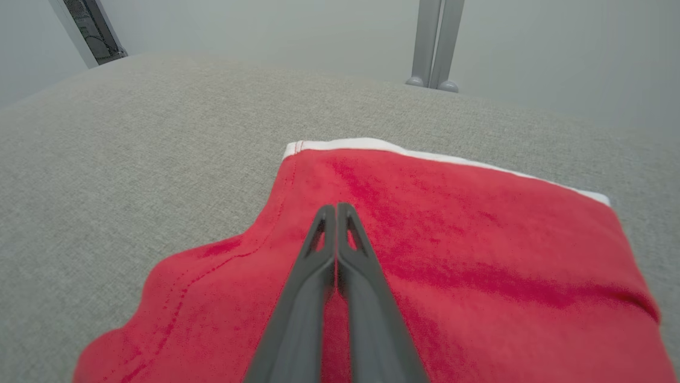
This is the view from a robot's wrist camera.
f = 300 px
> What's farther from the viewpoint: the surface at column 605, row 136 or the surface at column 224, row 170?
the surface at column 605, row 136
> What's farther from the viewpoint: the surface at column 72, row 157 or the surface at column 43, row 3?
the surface at column 43, row 3
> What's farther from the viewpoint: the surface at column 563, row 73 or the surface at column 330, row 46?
the surface at column 330, row 46
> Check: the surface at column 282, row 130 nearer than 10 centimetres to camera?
no
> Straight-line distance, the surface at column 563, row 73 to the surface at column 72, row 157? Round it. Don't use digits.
sixty-nine centimetres
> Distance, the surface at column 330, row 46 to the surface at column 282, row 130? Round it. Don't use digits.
fifty centimetres
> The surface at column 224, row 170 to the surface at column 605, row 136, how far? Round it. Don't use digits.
thirty centimetres
